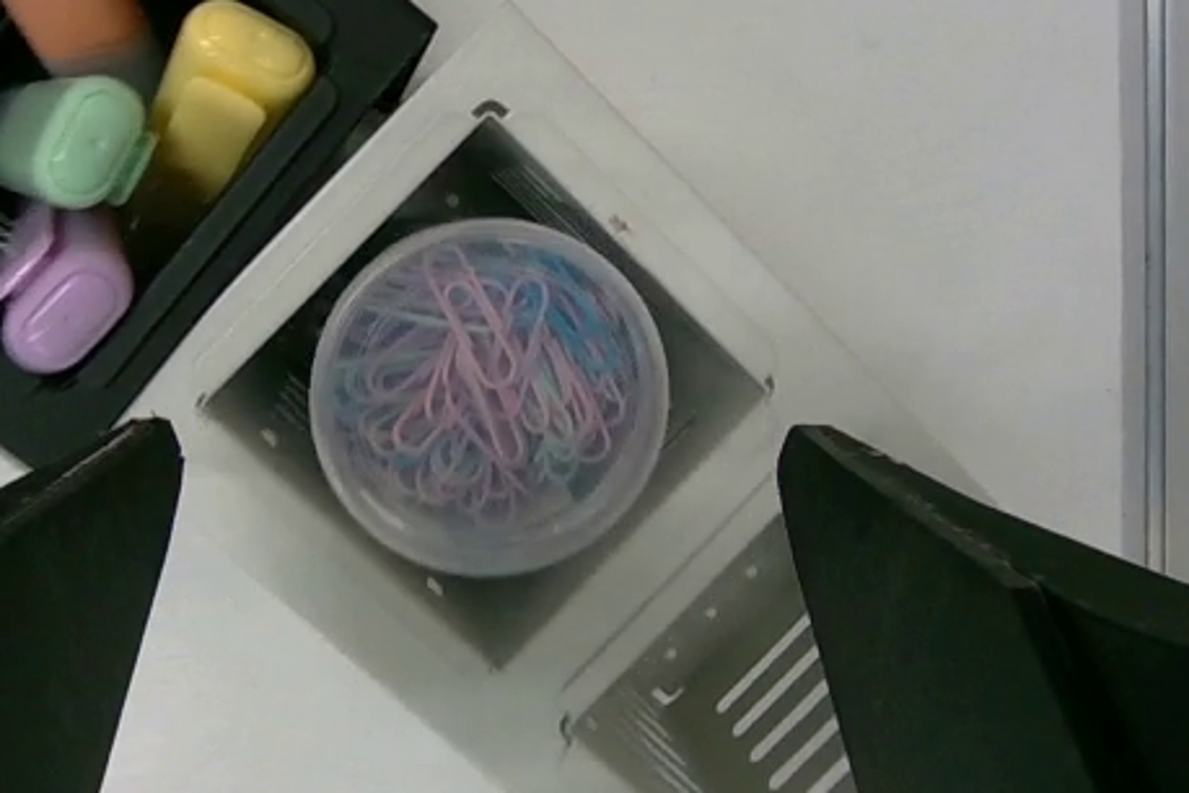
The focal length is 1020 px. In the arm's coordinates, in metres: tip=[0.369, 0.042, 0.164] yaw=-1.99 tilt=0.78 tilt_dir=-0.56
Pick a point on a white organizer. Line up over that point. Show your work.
White organizer: at (690, 708)
Going straight down, the gripper lands at: (453, 405)
Gap right in the picture: about 0.077 m
Gap up in the picture: about -0.109 m
Picture right, in the arm's axes = (cos(yaw), sin(yaw)) = (cos(-1.99), sin(-1.99)) = (-0.407, -0.913)
Picture up, in the arm's axes = (-sin(yaw), cos(yaw)) = (0.913, -0.407)
Move = gap right * picture right + gap up * picture up = 0.077 * (-0.407, -0.913) + (-0.109) * (0.913, -0.407) = (-0.131, -0.026) m
Target = tip + move = (0.369, 0.042) + (-0.131, -0.026) = (0.238, 0.016) m
Distance to move = sqrt((-0.131)^2 + (-0.026)^2) = 0.134 m
Lined up to begin with (within 0.02 m)? 0.134 >= 0.02, so no
